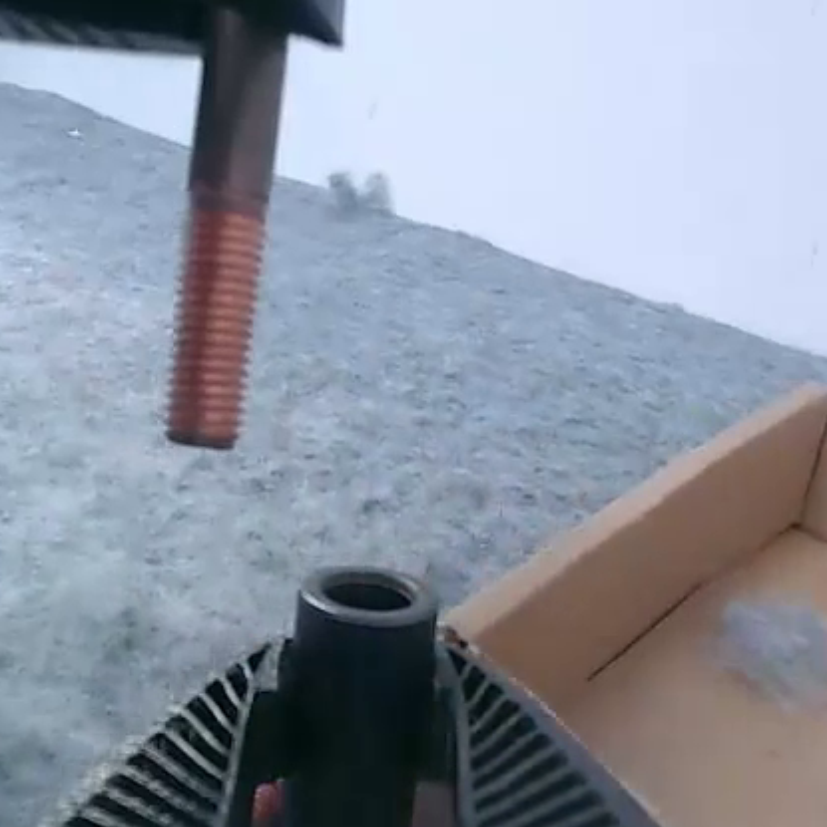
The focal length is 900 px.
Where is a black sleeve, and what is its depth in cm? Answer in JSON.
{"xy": [357, 704], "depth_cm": 11.0}
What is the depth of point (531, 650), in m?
0.151
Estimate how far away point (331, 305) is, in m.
0.343
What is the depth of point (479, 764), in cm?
9.6
